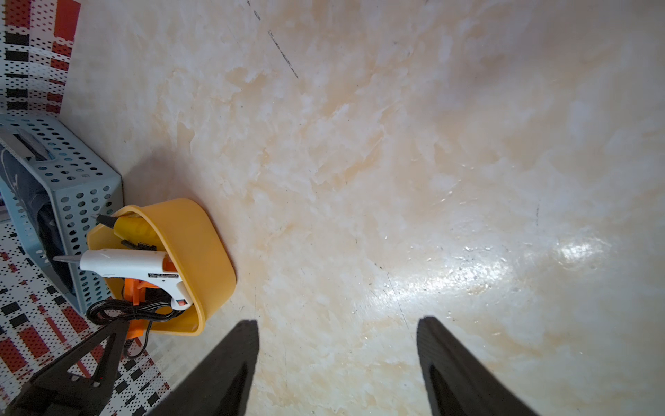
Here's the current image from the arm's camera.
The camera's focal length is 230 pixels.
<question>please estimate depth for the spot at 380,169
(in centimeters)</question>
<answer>19 cm</answer>
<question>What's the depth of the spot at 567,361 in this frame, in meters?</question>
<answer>0.17 m</answer>
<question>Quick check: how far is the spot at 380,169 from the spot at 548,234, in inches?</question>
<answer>5 in</answer>
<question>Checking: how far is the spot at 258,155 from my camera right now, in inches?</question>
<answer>10 in</answer>
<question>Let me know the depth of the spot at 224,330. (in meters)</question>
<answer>0.39 m</answer>
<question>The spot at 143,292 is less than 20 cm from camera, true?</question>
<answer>No</answer>
